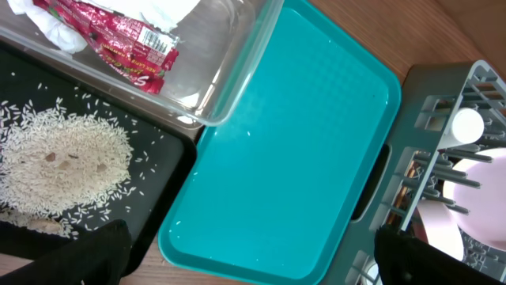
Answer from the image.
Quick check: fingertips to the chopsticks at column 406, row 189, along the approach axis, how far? 0.266 metres
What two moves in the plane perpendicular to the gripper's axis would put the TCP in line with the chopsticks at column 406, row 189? 0.245 metres to the right / 0.176 metres down
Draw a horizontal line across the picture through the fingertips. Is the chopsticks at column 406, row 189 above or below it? above
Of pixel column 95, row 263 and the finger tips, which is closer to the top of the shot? the finger tips
